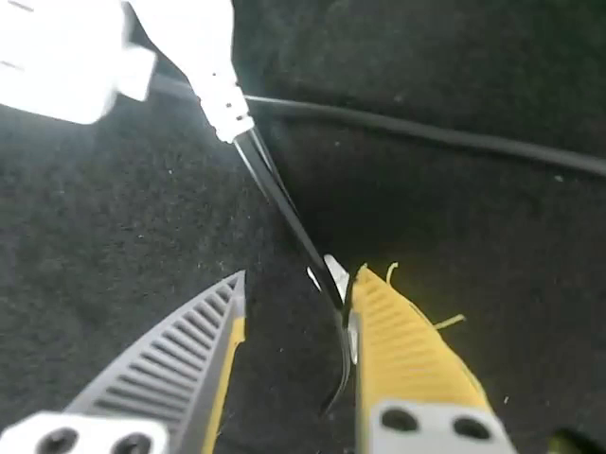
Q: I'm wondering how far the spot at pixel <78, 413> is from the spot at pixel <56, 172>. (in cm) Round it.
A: 7 centimetres
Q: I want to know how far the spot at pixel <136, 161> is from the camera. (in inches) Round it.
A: 5 inches
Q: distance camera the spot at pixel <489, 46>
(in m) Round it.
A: 0.11 metres
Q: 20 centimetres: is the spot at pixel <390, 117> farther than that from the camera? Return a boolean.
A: False
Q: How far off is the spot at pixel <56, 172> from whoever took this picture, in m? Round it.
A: 0.12 metres
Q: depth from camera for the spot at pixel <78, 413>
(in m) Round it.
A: 0.08 metres
